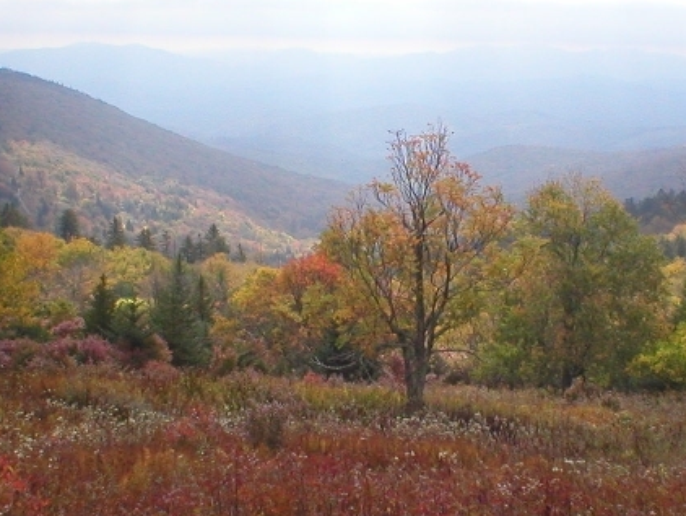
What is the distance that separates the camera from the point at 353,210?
16.9 m

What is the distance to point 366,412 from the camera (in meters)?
13.9

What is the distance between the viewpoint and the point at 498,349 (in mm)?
30074

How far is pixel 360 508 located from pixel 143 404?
7617 mm

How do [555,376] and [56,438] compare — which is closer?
[56,438]

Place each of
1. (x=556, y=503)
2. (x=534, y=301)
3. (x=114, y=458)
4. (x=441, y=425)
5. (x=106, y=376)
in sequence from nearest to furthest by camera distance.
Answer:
(x=556, y=503) < (x=114, y=458) < (x=441, y=425) < (x=106, y=376) < (x=534, y=301)

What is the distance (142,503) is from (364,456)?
3.26 meters

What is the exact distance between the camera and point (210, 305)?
45.3 m

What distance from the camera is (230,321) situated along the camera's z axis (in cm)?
4856

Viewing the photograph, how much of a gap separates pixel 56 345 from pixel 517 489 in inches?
657

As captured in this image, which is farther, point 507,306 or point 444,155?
point 507,306

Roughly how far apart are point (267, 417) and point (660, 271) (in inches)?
968

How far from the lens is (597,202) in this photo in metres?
30.4

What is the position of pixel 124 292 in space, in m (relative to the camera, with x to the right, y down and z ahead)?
(-20.54, 3.40, 71.47)

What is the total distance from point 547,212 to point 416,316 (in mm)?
15900

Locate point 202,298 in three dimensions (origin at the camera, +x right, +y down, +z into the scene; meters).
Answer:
(-7.97, 2.42, 42.81)

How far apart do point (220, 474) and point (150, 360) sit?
15.5 metres

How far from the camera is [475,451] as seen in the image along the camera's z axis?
9.03 metres

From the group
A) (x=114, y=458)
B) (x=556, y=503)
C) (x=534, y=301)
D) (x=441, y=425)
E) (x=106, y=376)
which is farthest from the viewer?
(x=534, y=301)

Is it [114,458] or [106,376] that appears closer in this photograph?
[114,458]

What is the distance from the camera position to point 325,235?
17.0 metres

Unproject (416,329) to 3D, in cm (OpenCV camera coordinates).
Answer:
(171, 165, 1636)

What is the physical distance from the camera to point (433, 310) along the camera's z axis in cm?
1624
